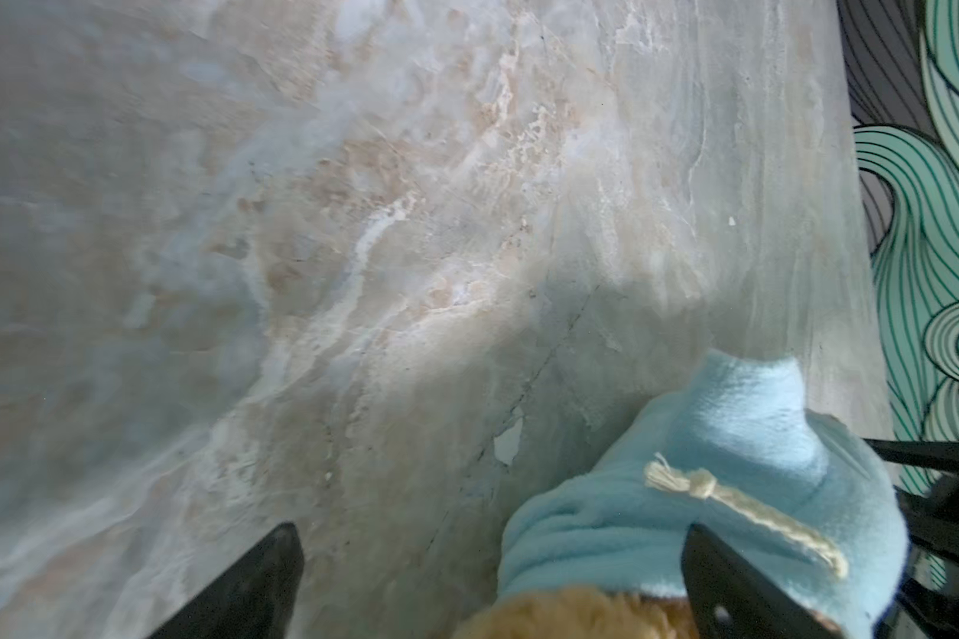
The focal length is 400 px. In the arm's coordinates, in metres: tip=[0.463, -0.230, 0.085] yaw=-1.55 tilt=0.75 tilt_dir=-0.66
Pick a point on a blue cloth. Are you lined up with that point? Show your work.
Blue cloth: pixel (601, 531)
Where the gripper would land, going straight down: (393, 468)
Gap right in the picture ≈ 0.059 m
Gap up in the picture ≈ -0.016 m
Picture right, in the arm's axes = (cos(yaw), sin(yaw)) = (cos(-1.55), sin(-1.55)) = (0.021, -1.000)
Picture up, in the arm's axes = (-sin(yaw), cos(yaw)) = (1.000, 0.021)
Move = gap right × picture right + gap up × picture up = 0.059 × (0.021, -1.000) + (-0.016) × (1.000, 0.021) = (-0.015, -0.059) m
Target = tip + move = (0.463, -0.230) + (-0.015, -0.059) = (0.448, -0.289) m
Distance to move = √((-0.015)² + (-0.059)²) = 0.061 m
Lined up (within 0.02 m)? 0.061 ≥ 0.02, so no
